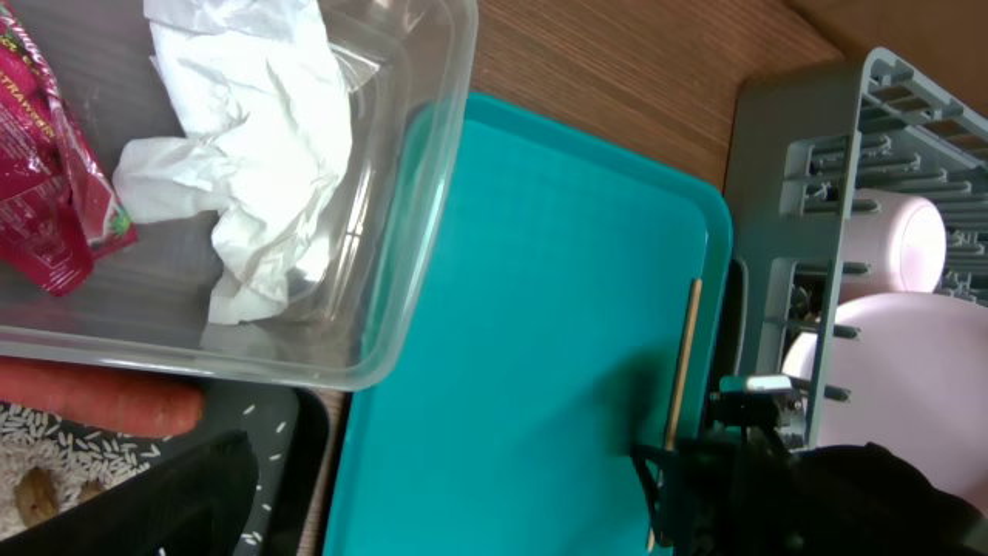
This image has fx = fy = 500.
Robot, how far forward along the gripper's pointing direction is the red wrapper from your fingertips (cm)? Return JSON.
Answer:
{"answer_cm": 13.2}
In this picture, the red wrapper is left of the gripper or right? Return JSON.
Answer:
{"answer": "left"}
